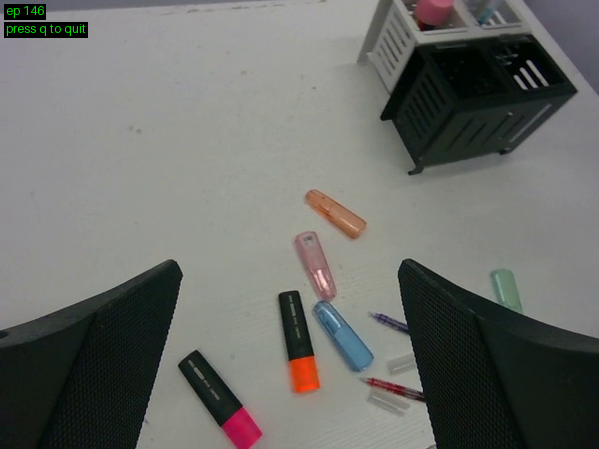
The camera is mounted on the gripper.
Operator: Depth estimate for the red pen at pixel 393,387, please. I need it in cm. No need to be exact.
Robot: Approximately 39 cm
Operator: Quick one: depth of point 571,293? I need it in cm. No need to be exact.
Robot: Approximately 48 cm
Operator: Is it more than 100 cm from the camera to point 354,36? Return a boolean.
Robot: False
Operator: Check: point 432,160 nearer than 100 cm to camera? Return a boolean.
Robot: True
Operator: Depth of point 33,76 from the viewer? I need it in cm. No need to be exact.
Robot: Approximately 48 cm
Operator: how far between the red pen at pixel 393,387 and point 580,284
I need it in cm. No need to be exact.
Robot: Approximately 31 cm
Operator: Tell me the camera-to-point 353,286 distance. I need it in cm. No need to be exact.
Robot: Approximately 43 cm
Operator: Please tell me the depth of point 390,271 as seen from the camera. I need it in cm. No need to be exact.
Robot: Approximately 45 cm
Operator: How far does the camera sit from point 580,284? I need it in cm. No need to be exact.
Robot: Approximately 49 cm
